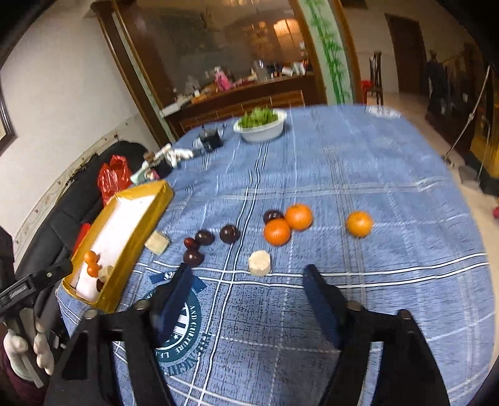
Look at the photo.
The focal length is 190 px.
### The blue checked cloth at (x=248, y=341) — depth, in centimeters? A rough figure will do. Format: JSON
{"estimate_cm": 17}

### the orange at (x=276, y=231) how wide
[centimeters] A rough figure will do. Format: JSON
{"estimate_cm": 3}

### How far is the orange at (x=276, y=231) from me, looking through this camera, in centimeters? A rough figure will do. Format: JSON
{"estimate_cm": 23}

